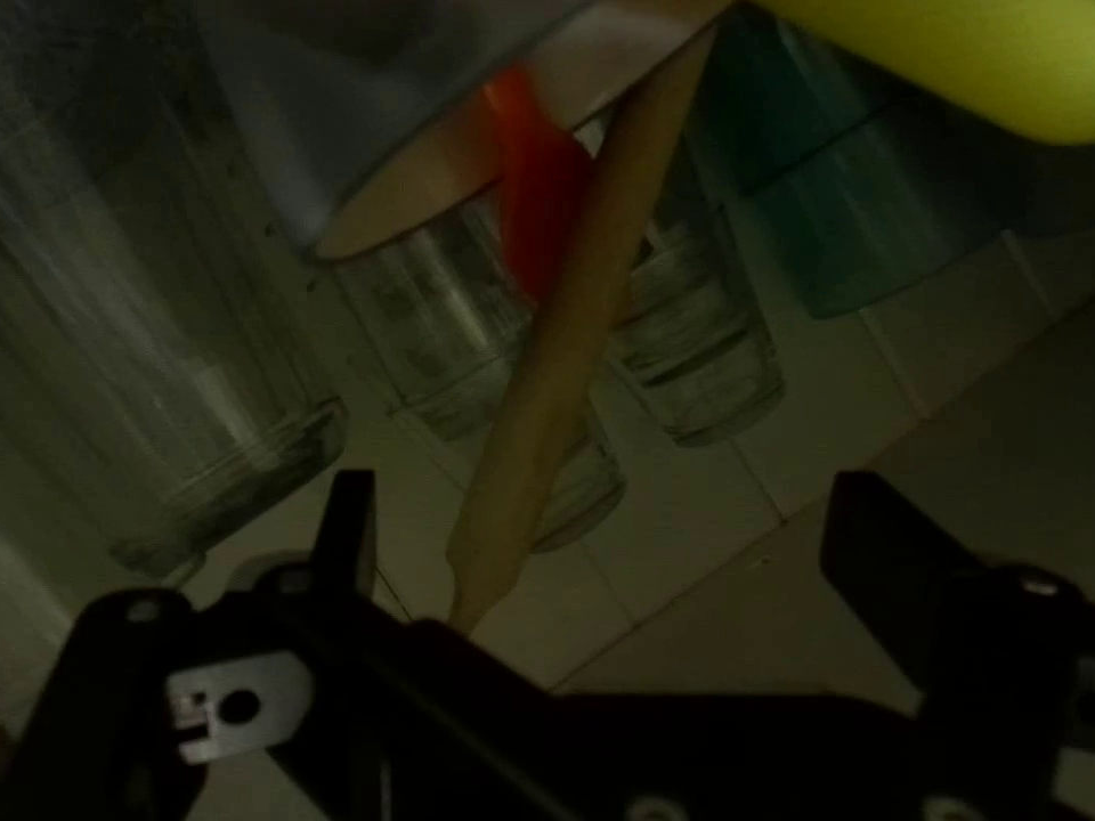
Which side of the yellow utensil at (1016, 63), left or right from the camera's view, can a gripper come in from sideways with no risk of bumping the cup?
Answer: right
Sweeping your eyes across the image from right to left, which do you reach first, the yellow utensil at (1016, 63) or the cup?
Answer: the yellow utensil
